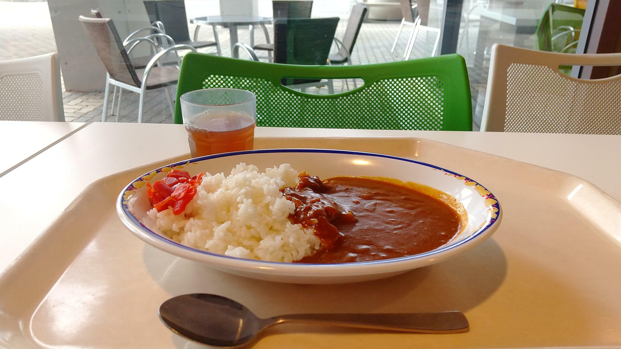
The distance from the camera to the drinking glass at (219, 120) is 21 inches.
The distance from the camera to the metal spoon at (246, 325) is 13 inches.
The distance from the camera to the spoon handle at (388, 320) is 13 inches.
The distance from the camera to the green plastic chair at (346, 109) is 33 inches.
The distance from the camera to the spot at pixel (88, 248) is 16 inches.
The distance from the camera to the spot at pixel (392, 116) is 34 inches.
